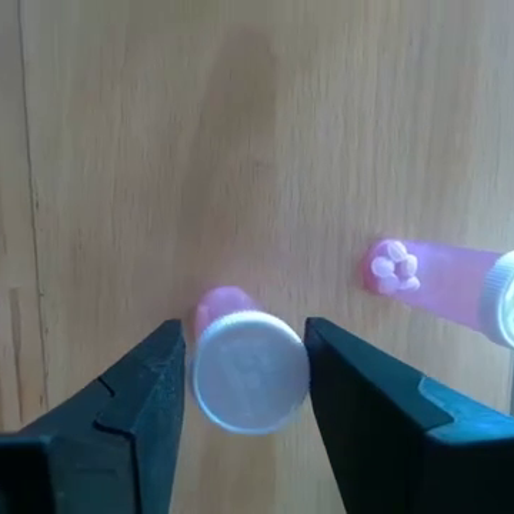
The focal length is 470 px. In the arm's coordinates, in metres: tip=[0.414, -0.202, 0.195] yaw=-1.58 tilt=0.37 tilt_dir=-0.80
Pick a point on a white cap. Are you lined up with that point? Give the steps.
White cap: pixel (250, 361)
Spot straight below the gripper: (253, 337)
Gap right in the picture ~ -0.005 m
Gap up in the picture ~ -0.002 m
Picture right, in the arm's axes = (cos(yaw), sin(yaw)) = (cos(-1.58), sin(-1.58)) = (-0.009, -1.000)
Picture up, in the arm's axes = (-sin(yaw), cos(yaw)) = (1.000, -0.009)
Move = gap right * picture right + gap up * picture up = -0.005 * (-0.009, -1.000) + (-0.002) * (1.000, -0.009) = (-0.002, 0.005) m
New position = tip + move = (0.414, -0.202) + (-0.002, 0.005) = (0.412, -0.197) m
Distance to move = sqrt((-0.002)**2 + 0.005**2) = 0.005 m
Lined up (within 0.02 m)? 0.005 < 0.02, so yes
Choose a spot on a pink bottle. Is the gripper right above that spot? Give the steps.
Pink bottle: pixel (504, 293)
Spot straight below the gripper: (253, 337)
Gap right in the picture ~ 0.065 m
Gap up in the picture ~ 0.010 m
Picture right, in the arm's axes = (cos(yaw), sin(yaw)) = (cos(-1.58), sin(-1.58)) = (-0.009, -1.000)
Picture up, in the arm's axes = (-sin(yaw), cos(yaw)) = (1.000, -0.009)
Move = gap right * picture right + gap up * picture up = 0.065 * (-0.009, -1.000) + 0.010 * (1.000, -0.009) = (0.009, -0.065) m
New position = tip + move = (0.414, -0.202) + (0.009, -0.065) = (0.423, -0.267) m
Distance to move = sqrt(0.009**2 + (-0.065)**2) = 0.066 m
Lined up (within 0.02 m)? 0.066 >= 0.02, so no
